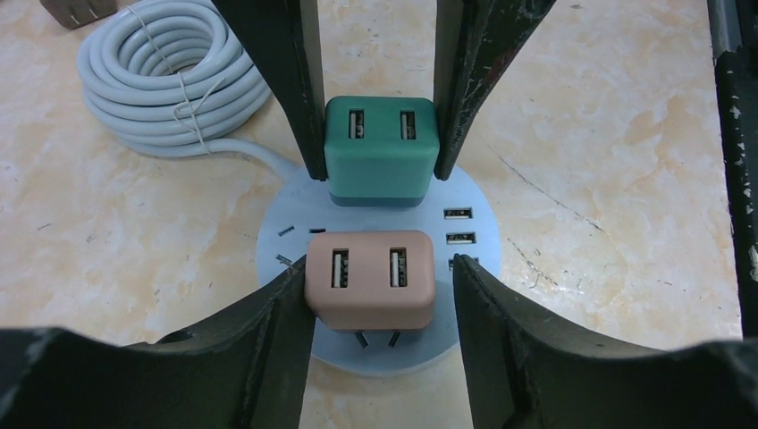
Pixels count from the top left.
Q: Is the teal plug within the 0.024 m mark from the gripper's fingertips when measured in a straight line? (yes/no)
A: No.
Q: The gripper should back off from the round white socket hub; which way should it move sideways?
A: Right.
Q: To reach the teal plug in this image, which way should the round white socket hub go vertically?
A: Up.
